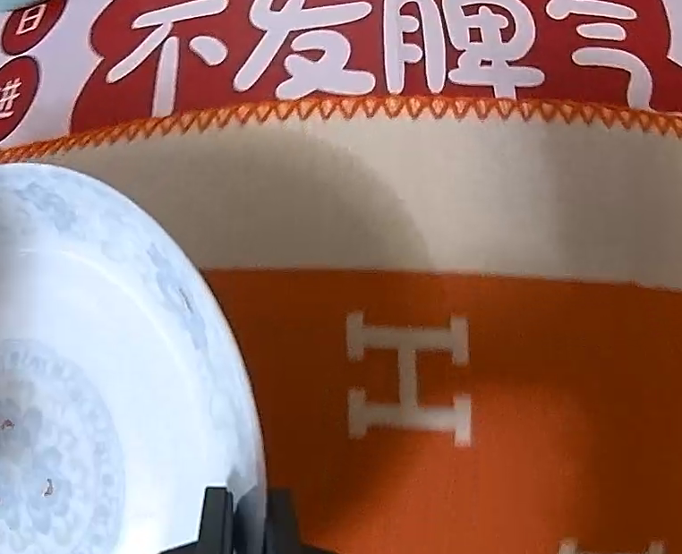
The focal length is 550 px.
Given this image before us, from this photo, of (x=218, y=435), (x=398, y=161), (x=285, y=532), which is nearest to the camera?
(x=285, y=532)

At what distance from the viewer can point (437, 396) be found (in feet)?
0.634

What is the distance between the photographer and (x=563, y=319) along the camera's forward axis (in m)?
0.194

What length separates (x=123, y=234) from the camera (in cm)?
13.2

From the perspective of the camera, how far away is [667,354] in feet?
0.603

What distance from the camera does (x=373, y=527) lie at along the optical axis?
183 mm

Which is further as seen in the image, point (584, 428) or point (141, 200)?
point (141, 200)

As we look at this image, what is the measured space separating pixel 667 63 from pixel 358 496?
9.52 inches

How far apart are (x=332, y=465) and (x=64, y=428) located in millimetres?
97

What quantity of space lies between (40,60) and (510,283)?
28.5 centimetres

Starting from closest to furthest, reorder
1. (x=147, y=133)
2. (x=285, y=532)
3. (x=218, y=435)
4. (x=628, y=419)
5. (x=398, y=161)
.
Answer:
(x=285, y=532) < (x=218, y=435) < (x=628, y=419) < (x=398, y=161) < (x=147, y=133)

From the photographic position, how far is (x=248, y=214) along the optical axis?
0.735 feet

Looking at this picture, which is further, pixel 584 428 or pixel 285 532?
pixel 584 428

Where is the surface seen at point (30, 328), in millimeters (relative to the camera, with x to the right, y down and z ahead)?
(-93, 13, 146)

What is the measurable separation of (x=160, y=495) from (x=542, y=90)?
0.216 metres

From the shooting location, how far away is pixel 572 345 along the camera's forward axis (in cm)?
19.1

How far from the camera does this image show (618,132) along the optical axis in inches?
8.24

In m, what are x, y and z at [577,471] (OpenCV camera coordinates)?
(0.089, 0.066, 0.178)

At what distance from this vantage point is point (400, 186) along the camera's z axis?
217mm

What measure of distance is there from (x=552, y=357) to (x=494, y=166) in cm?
7.7

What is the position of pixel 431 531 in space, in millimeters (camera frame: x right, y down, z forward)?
(35, 89, 180)
